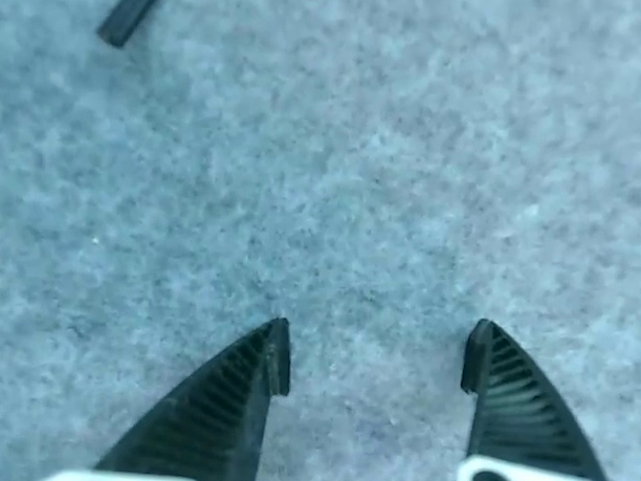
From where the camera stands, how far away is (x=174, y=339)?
11.7 centimetres

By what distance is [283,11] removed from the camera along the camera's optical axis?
10.8cm

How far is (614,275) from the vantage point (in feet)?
0.397

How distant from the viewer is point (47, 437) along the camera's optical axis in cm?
11.9

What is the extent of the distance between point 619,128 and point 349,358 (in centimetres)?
8.8

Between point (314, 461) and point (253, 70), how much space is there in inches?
3.90

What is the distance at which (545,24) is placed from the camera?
11.1 centimetres

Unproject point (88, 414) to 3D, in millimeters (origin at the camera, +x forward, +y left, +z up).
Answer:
(119, 58, -43)

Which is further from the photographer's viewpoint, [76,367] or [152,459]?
[76,367]

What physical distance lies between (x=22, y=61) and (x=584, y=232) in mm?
139

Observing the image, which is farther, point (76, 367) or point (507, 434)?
point (76, 367)

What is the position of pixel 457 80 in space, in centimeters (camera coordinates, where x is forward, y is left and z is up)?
(11.2, -3.2, 3.8)

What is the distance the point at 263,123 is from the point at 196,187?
0.072 feet

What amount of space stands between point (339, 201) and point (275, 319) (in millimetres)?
33

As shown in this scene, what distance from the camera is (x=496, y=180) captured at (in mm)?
116

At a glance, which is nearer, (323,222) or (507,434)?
(507,434)

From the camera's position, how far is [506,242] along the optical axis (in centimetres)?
11.8

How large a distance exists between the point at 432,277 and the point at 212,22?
0.260 feet

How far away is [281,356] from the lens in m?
0.107

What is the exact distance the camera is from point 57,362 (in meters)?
0.116

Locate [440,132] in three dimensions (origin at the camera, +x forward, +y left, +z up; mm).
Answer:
(113, -29, 26)
